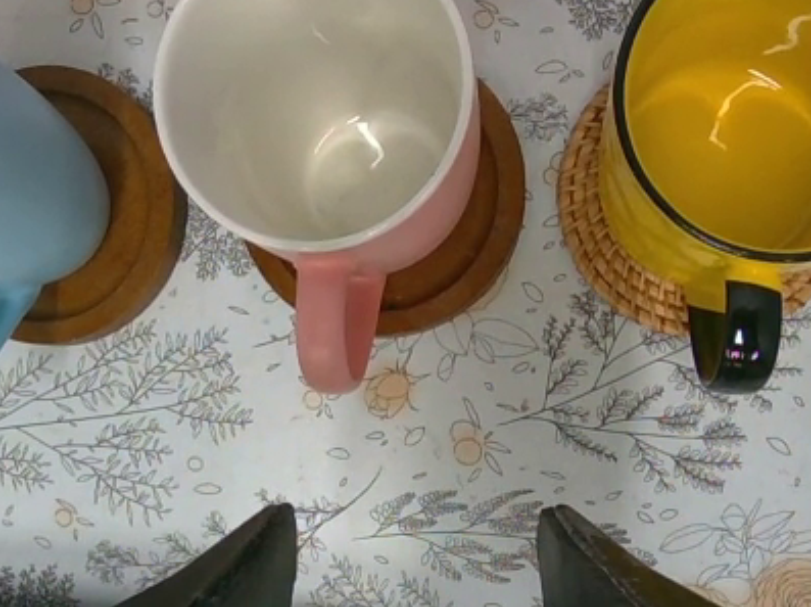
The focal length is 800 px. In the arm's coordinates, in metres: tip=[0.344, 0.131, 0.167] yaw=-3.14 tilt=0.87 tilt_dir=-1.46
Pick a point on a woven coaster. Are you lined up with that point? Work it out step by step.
Woven coaster: pixel (632, 291)
Spot straight below the gripper: (476, 468)
Offset right in the picture ≈ 0.058 m
Offset up in the picture ≈ 0.066 m
Picture right, in the arm's axes = (cos(yaw), sin(yaw)) = (cos(-3.14), sin(-3.14)) = (-1.000, -0.002)
Picture up, in the arm's axes = (-sin(yaw), cos(yaw)) = (0.002, -1.000)
Move = offset right × picture right + offset up × picture up = 0.058 × (-1.000, -0.002) + 0.066 × (0.002, -1.000) = (-0.058, -0.066) m
New position = tip + move = (0.344, 0.131) + (-0.058, -0.066) = (0.286, 0.065) m
Distance to move = √((-0.058)² + (-0.066)²) = 0.088 m
Lined up (within 0.02 m)? 0.088 ≥ 0.02, so no
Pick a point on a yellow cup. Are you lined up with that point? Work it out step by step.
Yellow cup: pixel (791, 103)
Spot straight below the gripper: (476, 468)
Offset right in the picture ≈ 0.111 m
Offset up in the picture ≈ 0.128 m
Picture right, in the arm's axes = (cos(yaw), sin(yaw)) = (cos(-3.14), sin(-3.14)) = (-1.000, -0.002)
Picture up, in the arm's axes = (-sin(yaw), cos(yaw)) = (0.002, -1.000)
Move = offset right × picture right + offset up × picture up = 0.111 × (-1.000, -0.002) + 0.128 × (0.002, -1.000) = (-0.111, -0.128) m
New position = tip + move = (0.344, 0.131) + (-0.111, -0.128) = (0.233, 0.003) m
Distance to move = √((-0.111)² + (-0.128)²) = 0.169 m
Lined up (within 0.02 m)? 0.169 ≥ 0.02, so no
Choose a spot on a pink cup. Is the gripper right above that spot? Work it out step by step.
Pink cup: pixel (319, 113)
Spot straight below the gripper: (476, 468)
Offset right in the picture ≈ -0.053 m
Offset up in the picture ≈ 0.128 m
Picture right, in the arm's axes = (cos(yaw), sin(yaw)) = (cos(-3.14), sin(-3.14)) = (-1.000, -0.002)
Picture up, in the arm's axes = (-sin(yaw), cos(yaw)) = (0.002, -1.000)
Move = offset right × picture right + offset up × picture up = -0.053 × (-1.000, -0.002) + 0.128 × (0.002, -1.000) = (0.053, -0.128) m
New position = tip + move = (0.344, 0.131) + (0.053, -0.128) = (0.397, 0.003) m
Distance to move = √(0.053² + (-0.128)²) = 0.139 m
Lined up (within 0.02 m)? 0.139 ≥ 0.02, so no
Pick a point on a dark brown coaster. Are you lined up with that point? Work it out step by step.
Dark brown coaster: pixel (115, 287)
Spot straight below the gripper: (476, 468)
Offset right in the picture ≈ -0.140 m
Offset up in the picture ≈ 0.071 m
Picture right, in the arm's axes = (cos(yaw), sin(yaw)) = (cos(-3.14), sin(-3.14)) = (-1.000, -0.002)
Picture up, in the arm's axes = (-sin(yaw), cos(yaw)) = (0.002, -1.000)
Move = offset right × picture right + offset up × picture up = -0.140 × (-1.000, -0.002) + 0.071 × (0.002, -1.000) = (0.140, -0.071) m
New position = tip + move = (0.344, 0.131) + (0.140, -0.071) = (0.484, 0.060) m
Distance to move = √(0.140² + (-0.071)²) = 0.157 m
Lined up (within 0.02 m)? 0.157 ≥ 0.02, so no
